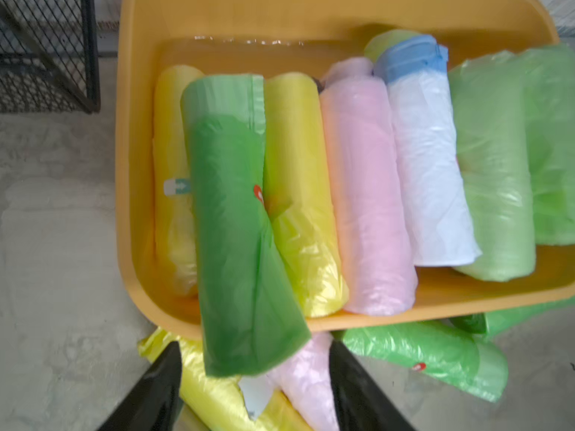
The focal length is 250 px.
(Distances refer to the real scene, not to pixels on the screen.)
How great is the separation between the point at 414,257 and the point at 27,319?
27.7 cm

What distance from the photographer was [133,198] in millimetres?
137

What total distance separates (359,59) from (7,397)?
13.64 inches

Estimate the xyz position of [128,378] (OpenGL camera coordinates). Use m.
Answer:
(-0.122, -0.117, -0.180)

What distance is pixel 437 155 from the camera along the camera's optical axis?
0.172 m

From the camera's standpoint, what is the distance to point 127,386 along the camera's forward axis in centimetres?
18.0

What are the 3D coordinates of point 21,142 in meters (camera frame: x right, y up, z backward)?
(-0.214, 0.055, -0.174)

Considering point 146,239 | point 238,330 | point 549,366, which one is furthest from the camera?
point 549,366

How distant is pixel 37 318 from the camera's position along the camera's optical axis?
0.544 ft

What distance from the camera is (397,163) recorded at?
0.174 meters

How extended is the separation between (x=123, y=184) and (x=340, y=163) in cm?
12.8

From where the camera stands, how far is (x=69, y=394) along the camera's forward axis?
168 mm

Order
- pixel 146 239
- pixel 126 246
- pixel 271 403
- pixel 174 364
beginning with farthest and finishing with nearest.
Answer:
pixel 271 403
pixel 146 239
pixel 126 246
pixel 174 364

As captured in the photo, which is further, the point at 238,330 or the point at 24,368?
the point at 24,368

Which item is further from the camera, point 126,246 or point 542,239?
point 542,239

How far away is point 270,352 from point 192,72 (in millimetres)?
178

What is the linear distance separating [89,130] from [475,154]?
294 millimetres

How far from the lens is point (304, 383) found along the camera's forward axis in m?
0.171

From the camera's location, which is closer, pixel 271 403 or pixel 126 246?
pixel 126 246

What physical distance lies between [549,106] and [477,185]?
7.7cm

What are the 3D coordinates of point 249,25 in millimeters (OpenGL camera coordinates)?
(-34, 156, -212)

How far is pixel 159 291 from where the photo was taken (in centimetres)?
14.5

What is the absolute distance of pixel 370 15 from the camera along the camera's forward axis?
0.753 feet
